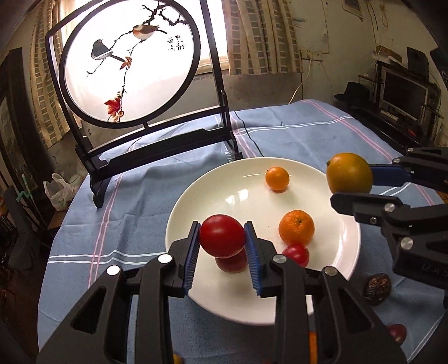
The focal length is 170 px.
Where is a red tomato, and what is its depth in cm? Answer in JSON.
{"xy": [221, 234], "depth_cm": 10.5}
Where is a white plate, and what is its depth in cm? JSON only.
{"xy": [235, 190], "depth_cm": 28.2}
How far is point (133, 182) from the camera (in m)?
0.359
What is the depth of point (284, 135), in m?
0.413
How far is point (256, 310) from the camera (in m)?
0.136
